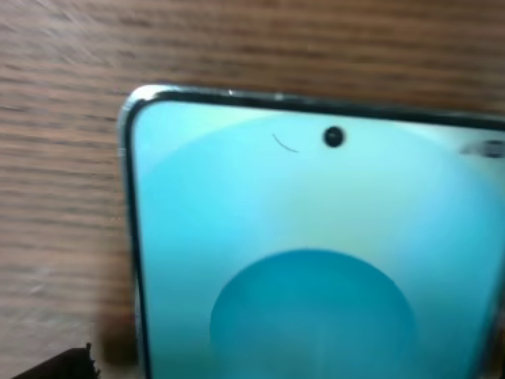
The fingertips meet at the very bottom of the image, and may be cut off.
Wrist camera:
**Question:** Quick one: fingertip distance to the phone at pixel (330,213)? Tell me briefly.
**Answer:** The gap is 38 millimeters.

